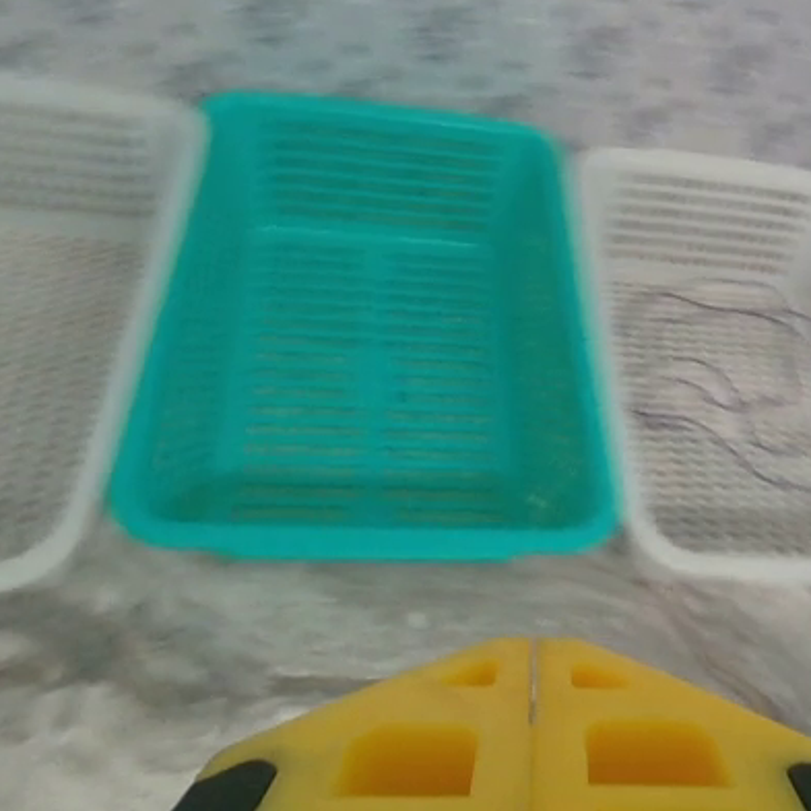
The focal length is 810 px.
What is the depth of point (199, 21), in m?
0.54
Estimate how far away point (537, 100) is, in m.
0.63
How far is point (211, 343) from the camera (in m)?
0.53
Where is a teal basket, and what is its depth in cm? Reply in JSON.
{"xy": [372, 378], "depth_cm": 57.9}
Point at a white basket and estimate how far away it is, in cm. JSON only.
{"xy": [15, 207], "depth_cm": 58.4}
